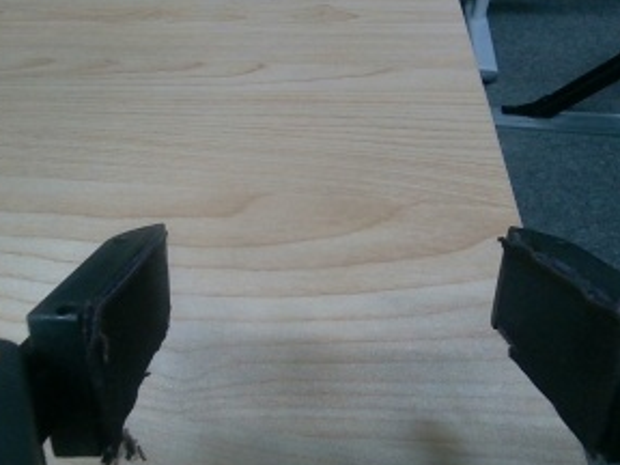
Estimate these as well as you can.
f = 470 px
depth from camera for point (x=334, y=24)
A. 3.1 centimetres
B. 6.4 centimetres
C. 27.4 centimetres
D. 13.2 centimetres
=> C.
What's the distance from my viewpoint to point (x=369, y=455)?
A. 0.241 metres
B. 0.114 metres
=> B.
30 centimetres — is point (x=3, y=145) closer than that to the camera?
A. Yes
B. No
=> A.
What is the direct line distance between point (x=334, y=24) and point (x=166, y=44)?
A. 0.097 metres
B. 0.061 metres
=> A.
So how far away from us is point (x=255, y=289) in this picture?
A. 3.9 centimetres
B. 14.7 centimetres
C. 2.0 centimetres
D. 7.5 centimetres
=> B.
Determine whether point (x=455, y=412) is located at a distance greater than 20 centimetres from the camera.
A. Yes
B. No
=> B.
